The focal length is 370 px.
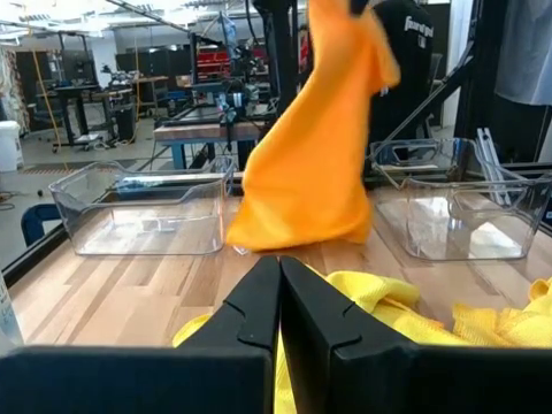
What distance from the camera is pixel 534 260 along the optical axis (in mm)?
484

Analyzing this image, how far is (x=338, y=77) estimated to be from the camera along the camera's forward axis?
469mm

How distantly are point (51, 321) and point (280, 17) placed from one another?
59.0 centimetres

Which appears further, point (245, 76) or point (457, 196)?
point (245, 76)

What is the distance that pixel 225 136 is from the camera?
71.10 inches

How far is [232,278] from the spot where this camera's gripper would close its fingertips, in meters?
0.367

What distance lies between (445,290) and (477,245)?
0.101m

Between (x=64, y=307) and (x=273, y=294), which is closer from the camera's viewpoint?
(x=273, y=294)

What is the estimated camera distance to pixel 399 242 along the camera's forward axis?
0.545m

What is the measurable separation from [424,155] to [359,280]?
49.9cm

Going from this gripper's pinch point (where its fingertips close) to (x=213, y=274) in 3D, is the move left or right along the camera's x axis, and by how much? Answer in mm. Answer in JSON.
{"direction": "left", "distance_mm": 83}

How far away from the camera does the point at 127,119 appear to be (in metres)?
4.443

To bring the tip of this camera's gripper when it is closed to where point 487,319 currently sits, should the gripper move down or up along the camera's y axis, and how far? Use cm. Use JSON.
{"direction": "down", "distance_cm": 7.7}

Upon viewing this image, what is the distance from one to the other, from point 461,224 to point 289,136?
0.802ft

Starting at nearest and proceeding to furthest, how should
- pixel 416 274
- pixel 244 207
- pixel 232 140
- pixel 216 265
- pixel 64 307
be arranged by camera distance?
1. pixel 64 307
2. pixel 416 274
3. pixel 216 265
4. pixel 244 207
5. pixel 232 140

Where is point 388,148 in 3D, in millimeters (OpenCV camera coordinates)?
(210, -110, 723)

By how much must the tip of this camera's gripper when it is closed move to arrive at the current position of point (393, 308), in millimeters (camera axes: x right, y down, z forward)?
(97, 66, 211)

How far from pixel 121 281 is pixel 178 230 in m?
0.108

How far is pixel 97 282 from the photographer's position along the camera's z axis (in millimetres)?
464

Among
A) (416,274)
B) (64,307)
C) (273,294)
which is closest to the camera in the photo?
(273,294)

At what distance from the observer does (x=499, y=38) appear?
0.673 meters

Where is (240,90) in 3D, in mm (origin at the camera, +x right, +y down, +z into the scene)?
(-176, -576, 1836)

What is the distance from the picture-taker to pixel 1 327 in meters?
0.264

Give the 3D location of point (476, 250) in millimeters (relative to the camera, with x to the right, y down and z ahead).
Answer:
(254, 55, 491)

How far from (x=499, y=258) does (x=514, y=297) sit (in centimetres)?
9.1

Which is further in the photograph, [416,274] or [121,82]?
[121,82]

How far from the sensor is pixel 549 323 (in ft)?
0.979
